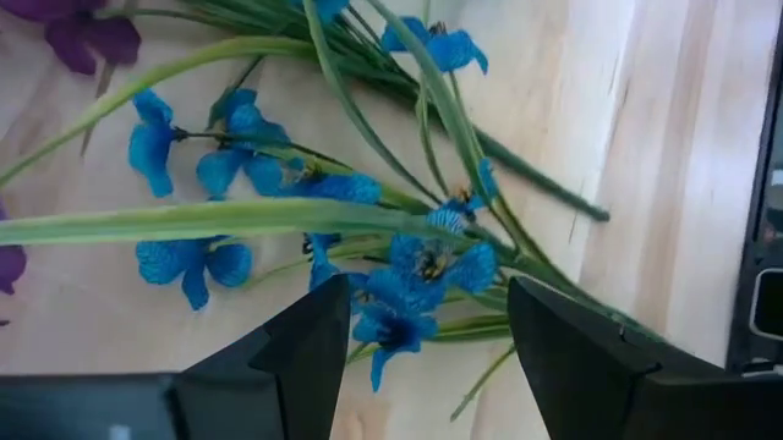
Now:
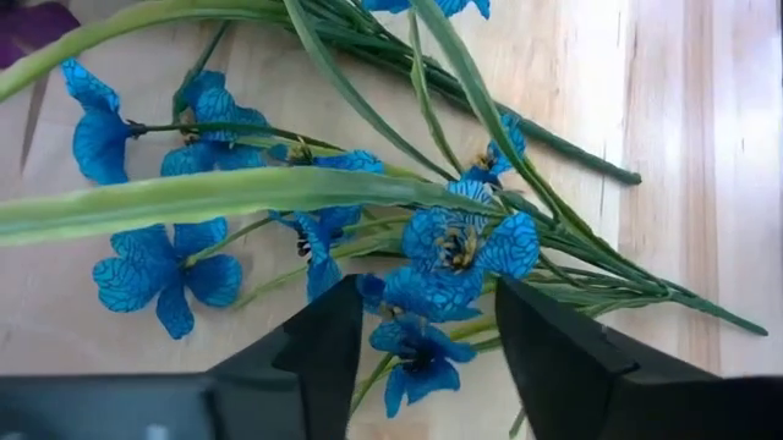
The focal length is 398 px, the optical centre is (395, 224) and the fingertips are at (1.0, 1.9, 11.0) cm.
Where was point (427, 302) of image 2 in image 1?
[398, 298]
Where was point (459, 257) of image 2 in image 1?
[430, 269]
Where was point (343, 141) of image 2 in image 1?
[349, 154]
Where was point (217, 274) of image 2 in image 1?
[231, 260]
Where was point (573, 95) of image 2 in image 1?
[560, 136]
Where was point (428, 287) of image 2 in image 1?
[403, 288]
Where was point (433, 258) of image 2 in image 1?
[411, 266]
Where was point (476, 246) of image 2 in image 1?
[446, 263]
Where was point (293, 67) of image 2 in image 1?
[314, 90]
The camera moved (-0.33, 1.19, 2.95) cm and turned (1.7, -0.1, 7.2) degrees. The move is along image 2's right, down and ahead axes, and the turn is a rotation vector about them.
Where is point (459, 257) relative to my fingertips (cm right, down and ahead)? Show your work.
Match in image 1: (430, 269)
Lens distortion: small
With the camera's turn undone = (430, 269) rotated by (-1.7, 0.1, -7.2) degrees = (437, 276)
Shift in x = 437 − 459 = -22 px
Pixels from centre = 437 − 395 = 42 px
Depth = (focal length × move right − pixels from centre × move ahead) ÷ shift = (398 × (-0.33) − 42 × 2.95) ÷ (-22) = (-131.34 − 123.9) ÷ (-22) = -255.24 ÷ (-22) = 11.6 cm
Right of the camera = (x − centre x) × depth ÷ focal length = (459 − 395) × 11.6 ÷ 398 = 1.9 cm
Down from the camera = (y − centre y) × depth ÷ focal length = (257 − 224) × 11.6 ÷ 398 = 1.0 cm
Offset = (right, down, depth) − fingertips = (1.9, 1.0, 11.6) − (1.0, 1.9, 11.0) = (0.9, -0.9, 0.6) cm
Between the fingers? maybe
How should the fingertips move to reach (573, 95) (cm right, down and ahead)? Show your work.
Match in image 1: (560, 136)
Lens distortion: small
With the camera's turn undone = (560, 136) rotated by (-1.7, 0.1, -7.2) degrees = (548, 128)
Shift in y = 128 − 95 = 33 px
Pixels from centre = 128 − 224 = -96 px
Depth = (focal length × move down − pixels from centre × move ahead) ÷ shift = (398 × 1.19 − (-96) × 2.95) ÷ 33 = (473.62 − (-283.2)) ÷ 33 = 756.82 ÷ 33 = 22.9 cm
Right of the camera ≈ 10.4 cm
Down from the camera ≈ -7.5 cm
Offset = (right, down, depth) − fingertips = (10.4, -7.5, 22.9) − (1.0, 1.9, 11.0) = (9.4, -9.4, 11.9) cm
Between the fingers? no
